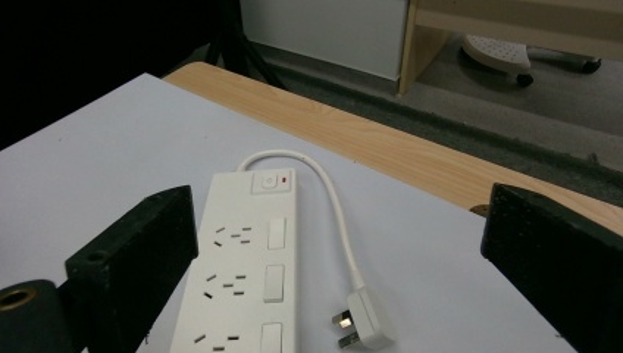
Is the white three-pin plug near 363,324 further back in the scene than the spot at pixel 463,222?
No.

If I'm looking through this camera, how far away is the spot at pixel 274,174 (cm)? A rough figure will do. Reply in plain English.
It's roughly 31 centimetres from the lens.

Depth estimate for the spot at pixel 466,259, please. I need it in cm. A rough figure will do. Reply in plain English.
The spot at pixel 466,259 sits about 27 centimetres away.

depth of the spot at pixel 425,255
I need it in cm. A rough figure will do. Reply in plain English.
Maybe 27 centimetres.

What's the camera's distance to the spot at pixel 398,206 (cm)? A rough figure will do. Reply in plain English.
Roughly 31 centimetres.

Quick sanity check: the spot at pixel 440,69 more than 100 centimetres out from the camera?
Yes.

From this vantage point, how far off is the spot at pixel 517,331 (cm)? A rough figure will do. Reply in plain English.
About 23 centimetres.

